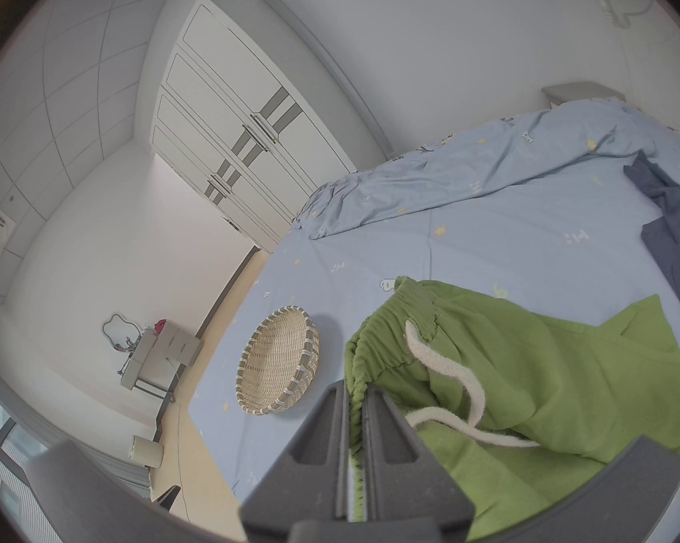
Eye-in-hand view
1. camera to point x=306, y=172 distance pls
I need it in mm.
1271 millimetres
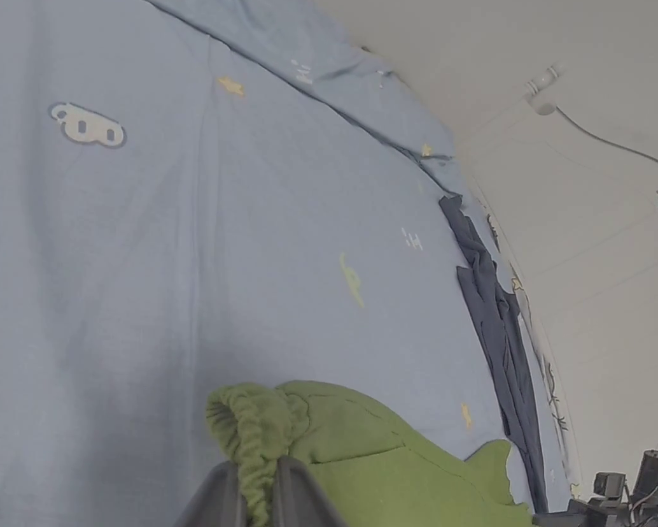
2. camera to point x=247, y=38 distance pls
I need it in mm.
399 millimetres
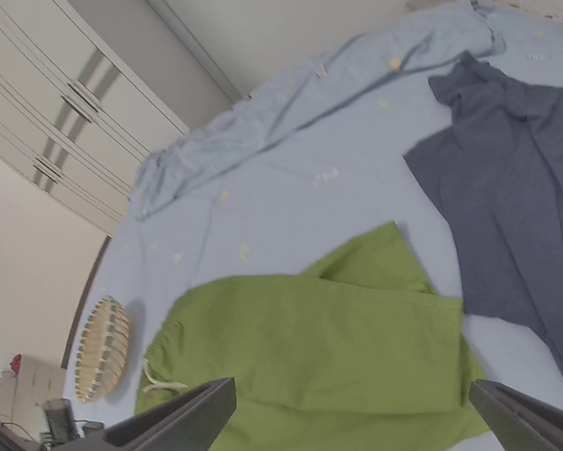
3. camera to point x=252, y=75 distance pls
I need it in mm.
1553 millimetres
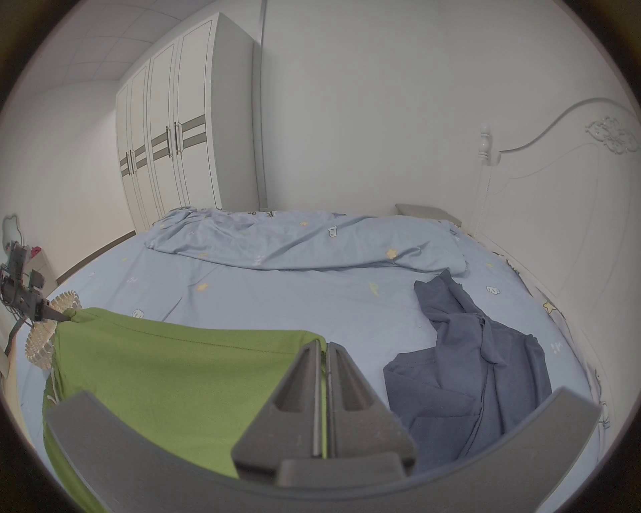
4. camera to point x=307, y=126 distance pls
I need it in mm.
1149 millimetres
